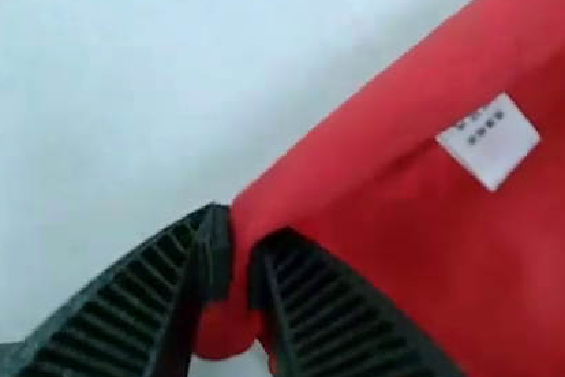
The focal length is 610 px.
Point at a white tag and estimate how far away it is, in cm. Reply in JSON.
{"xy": [493, 140], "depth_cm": 14.8}
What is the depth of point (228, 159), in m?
0.182
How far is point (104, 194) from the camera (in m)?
0.196
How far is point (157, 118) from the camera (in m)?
0.193
